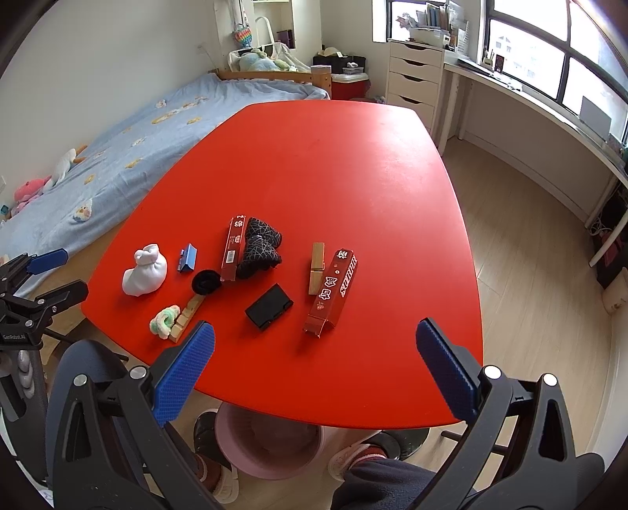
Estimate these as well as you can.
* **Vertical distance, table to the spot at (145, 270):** 2.8 cm.
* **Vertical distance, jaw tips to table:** 8.1 cm.
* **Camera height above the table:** 20.5 cm.
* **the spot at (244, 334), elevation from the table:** 0.0 cm.
